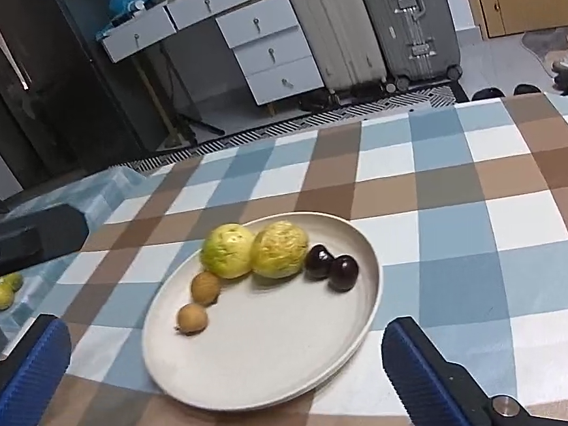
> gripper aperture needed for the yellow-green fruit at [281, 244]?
approx. 4.5 cm
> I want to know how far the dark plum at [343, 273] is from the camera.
approx. 30.5 cm
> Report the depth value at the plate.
approx. 30.3 cm
